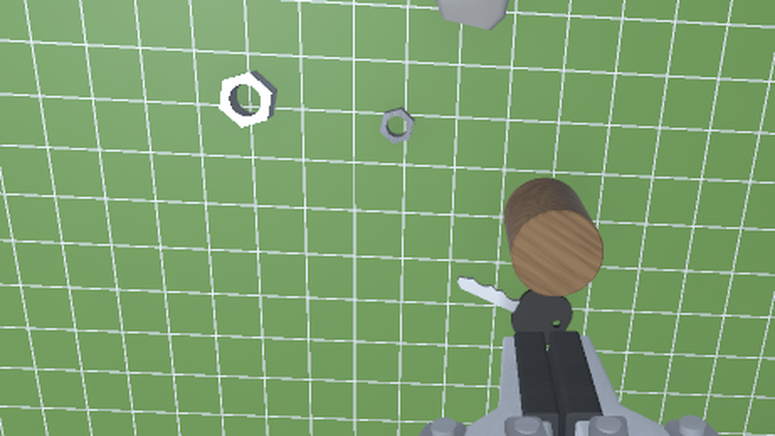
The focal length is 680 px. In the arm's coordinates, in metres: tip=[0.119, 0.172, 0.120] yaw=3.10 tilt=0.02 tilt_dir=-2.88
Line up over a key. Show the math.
Key: at (525, 307)
Spot straight below the gripper: (507, 198)
Error right in the image: about 0.008 m
Error up in the image: about -0.051 m
Image right, in the arm's axes = (cos(yaw), sin(yaw)) = (cos(3.10), sin(3.10)) = (-0.999, 0.042)
Image up, in the arm's axes = (-sin(yaw), cos(yaw)) = (-0.042, -0.999)
Move = error right * image right + error up * image up = 0.008 * (-0.999, 0.042) + (-0.051) * (-0.042, -0.999) = (-0.006, 0.051) m
New position = tip + move = (0.119, 0.172) + (-0.006, 0.051) = (0.113, 0.223) m
Distance to move = sqrt((-0.006)^2 + 0.051^2) = 0.051 m
Lined up already (within 0.02 m)? 0.051 >= 0.02, so no
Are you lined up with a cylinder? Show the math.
Cylinder: at (552, 238)
Spot straight below the gripper: (507, 198)
Error right in the image: about 0.014 m
Error up in the image: about -0.001 m
Image right, in the arm's axes = (cos(yaw), sin(yaw)) = (cos(3.10), sin(3.10)) = (-0.999, 0.042)
Image up, in the arm's axes = (-sin(yaw), cos(yaw)) = (-0.042, -0.999)
Move = error right * image right + error up * image up = 0.014 * (-0.999, 0.042) + (-0.001) * (-0.042, -0.999) = (-0.014, 0.002) m
New position = tip + move = (0.119, 0.172) + (-0.014, 0.002) = (0.105, 0.174) m
Distance to move = sqrt((-0.014)^2 + 0.002^2) = 0.014 m
Lined up (within 0.02 m)? 0.014 < 0.02, so yes
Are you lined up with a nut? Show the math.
Nut: at (394, 135)
Spot straight below the gripper: (507, 198)
Error right in the image: about -0.047 m
Error up in the image: about 0.030 m
Image right, in the arm's axes = (cos(yaw), sin(yaw)) = (cos(3.10), sin(3.10)) = (-0.999, 0.042)
Image up, in the arm's axes = (-sin(yaw), cos(yaw)) = (-0.042, -0.999)
Move = error right * image right + error up * image up = -0.047 * (-0.999, 0.042) + 0.030 * (-0.042, -0.999) = (0.046, -0.032) m
New position = tip + move = (0.119, 0.172) + (0.046, -0.032) = (0.165, 0.140) m
Distance to move = sqrt(0.046^2 + (-0.032)^2) = 0.056 m
Lined up (within 0.02 m)? 0.056 >= 0.02, so no
